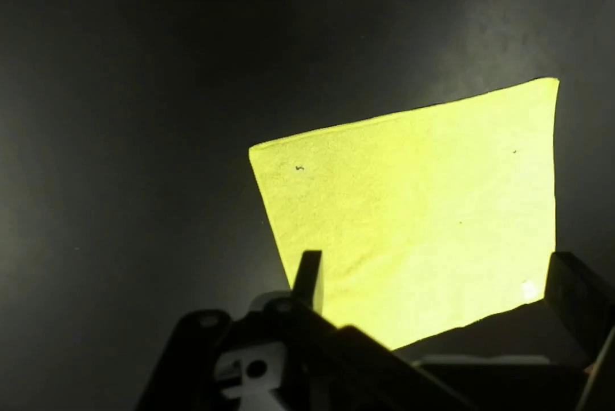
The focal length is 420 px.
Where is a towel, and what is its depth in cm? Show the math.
Pixel: (424, 200)
Edge pixels: (280, 256), (554, 193)
Apparent size = √((554 - 280)² + (256 - 193)²) = 281 px
Physical size ≈ 36.2 cm
Depth = focal length × physical size / apparent size = 420 × 36.2 / 281 = 54.1 cm
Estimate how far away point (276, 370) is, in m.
0.116
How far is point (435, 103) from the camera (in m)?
0.457
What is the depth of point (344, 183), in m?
0.461
